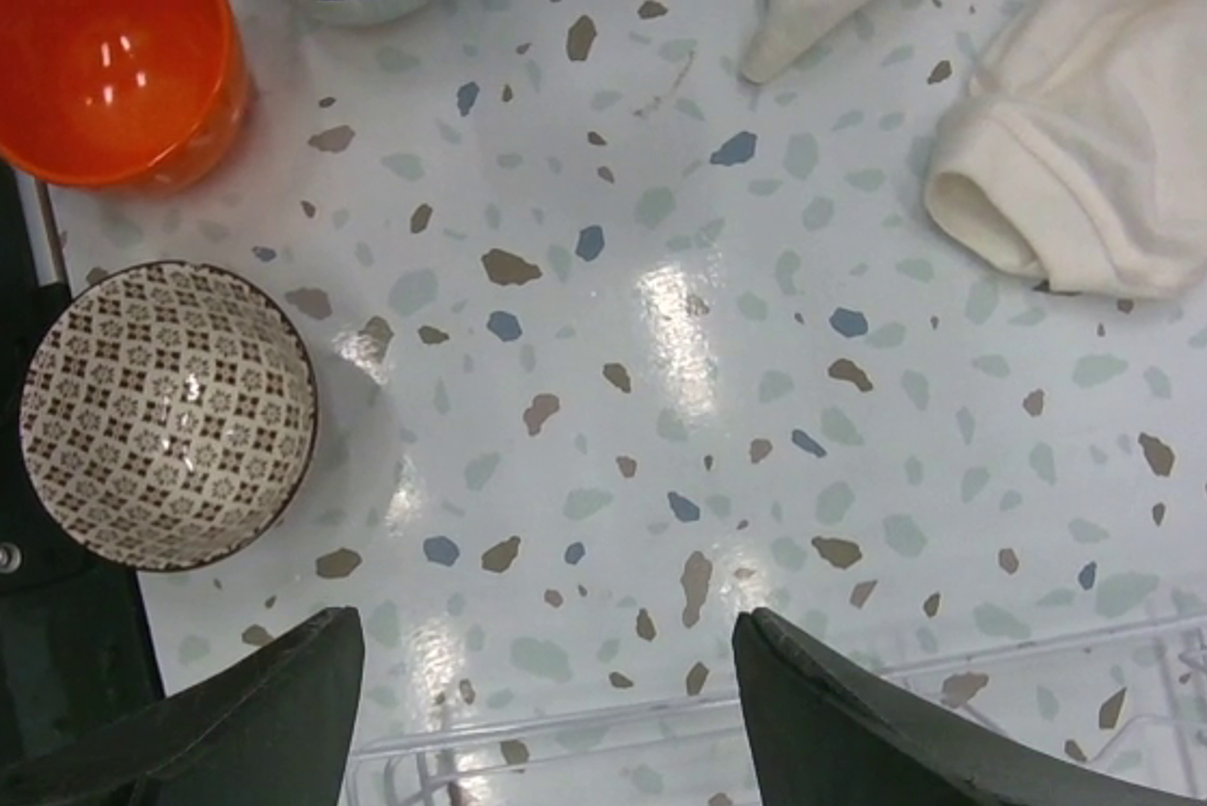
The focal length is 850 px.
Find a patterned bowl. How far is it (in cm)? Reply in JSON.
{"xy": [169, 394], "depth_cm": 36.4}
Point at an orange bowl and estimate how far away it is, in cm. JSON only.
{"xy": [96, 89], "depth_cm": 36.7}
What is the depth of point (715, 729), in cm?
35.1
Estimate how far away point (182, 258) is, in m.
0.382
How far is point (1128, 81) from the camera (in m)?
0.324
